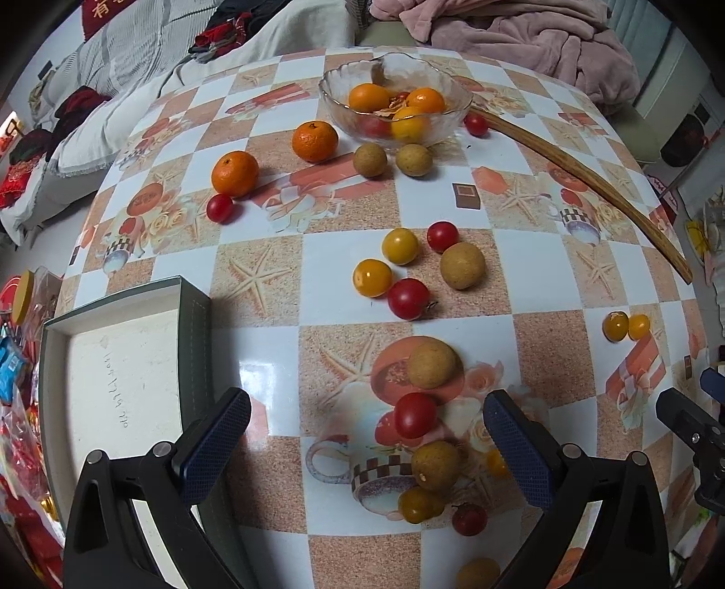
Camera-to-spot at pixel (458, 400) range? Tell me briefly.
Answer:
The camera is 14.6 cm from the spot at pixel (458, 400).
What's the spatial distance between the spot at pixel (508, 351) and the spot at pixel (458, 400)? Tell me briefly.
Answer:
It's about 4.4 cm.
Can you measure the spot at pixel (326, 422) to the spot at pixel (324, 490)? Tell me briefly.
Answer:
About 4.2 cm, straight-line.
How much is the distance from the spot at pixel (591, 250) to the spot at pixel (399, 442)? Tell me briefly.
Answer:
Around 21.5 cm, point to point.
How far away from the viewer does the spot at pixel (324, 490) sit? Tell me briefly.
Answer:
I'd say 13.2 cm.
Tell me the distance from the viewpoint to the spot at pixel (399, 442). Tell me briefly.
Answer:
14.0 cm, roughly.
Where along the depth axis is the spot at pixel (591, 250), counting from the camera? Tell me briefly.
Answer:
I'd say 17.6 cm.
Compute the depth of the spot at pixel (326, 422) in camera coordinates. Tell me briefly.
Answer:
Depth: 14.4 cm.
